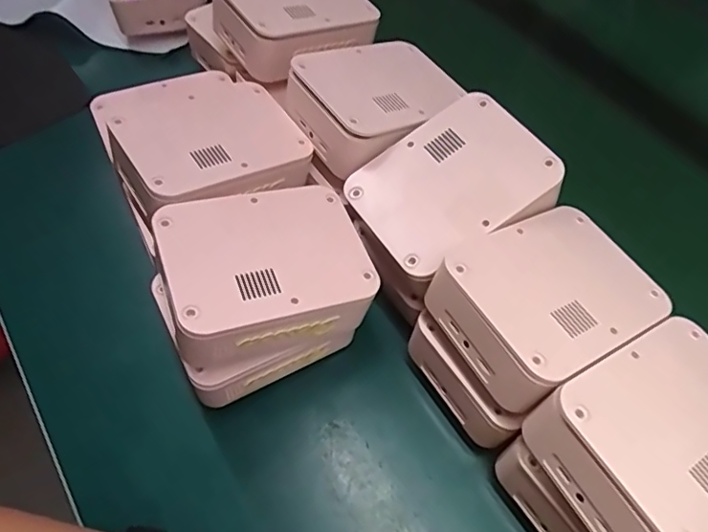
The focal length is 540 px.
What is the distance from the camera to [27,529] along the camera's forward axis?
0.960 feet

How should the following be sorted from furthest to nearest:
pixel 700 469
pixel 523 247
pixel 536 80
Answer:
pixel 536 80 > pixel 523 247 > pixel 700 469

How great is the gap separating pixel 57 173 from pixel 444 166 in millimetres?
436

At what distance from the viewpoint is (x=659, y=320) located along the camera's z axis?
1.058ft

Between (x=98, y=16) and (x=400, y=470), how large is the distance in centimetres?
63.6

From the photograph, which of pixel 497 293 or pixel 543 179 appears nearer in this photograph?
pixel 497 293

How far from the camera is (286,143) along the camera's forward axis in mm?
479

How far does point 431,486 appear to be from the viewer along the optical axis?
0.370 meters

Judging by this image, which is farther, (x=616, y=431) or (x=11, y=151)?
(x=11, y=151)

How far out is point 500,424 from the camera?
12.99 inches

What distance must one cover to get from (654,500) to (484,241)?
16.5 centimetres

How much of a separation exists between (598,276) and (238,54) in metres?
0.347

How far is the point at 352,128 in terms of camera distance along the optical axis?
374mm

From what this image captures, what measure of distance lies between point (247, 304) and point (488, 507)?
0.210 meters

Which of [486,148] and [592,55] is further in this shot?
[592,55]

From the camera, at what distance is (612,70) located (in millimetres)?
617

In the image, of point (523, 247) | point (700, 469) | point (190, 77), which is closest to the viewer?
point (700, 469)

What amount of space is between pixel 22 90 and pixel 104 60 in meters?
0.144

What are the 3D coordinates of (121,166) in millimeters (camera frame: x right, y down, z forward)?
(-176, -76, 409)

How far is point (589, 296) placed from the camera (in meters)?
0.325

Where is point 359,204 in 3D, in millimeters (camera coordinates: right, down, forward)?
(4, -43, 378)

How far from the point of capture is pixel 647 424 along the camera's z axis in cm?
27.4

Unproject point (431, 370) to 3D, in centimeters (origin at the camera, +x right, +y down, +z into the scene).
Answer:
(5.5, 7.4, 38.1)
